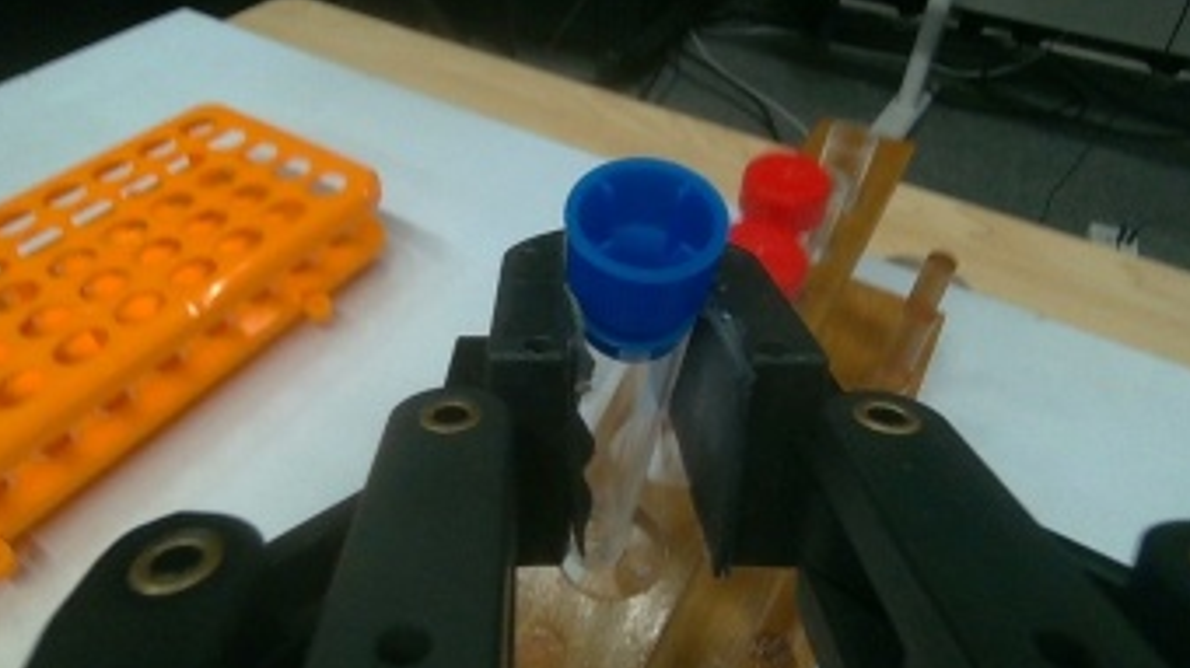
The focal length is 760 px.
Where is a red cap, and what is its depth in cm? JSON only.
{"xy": [782, 183], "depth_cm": 18.0}
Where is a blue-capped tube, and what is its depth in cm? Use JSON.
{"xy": [645, 211], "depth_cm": 7.0}
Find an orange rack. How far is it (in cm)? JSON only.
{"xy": [12, 351], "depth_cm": 25.4}
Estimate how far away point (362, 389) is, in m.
0.30
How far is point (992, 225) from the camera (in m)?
0.41
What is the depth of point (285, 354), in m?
0.32
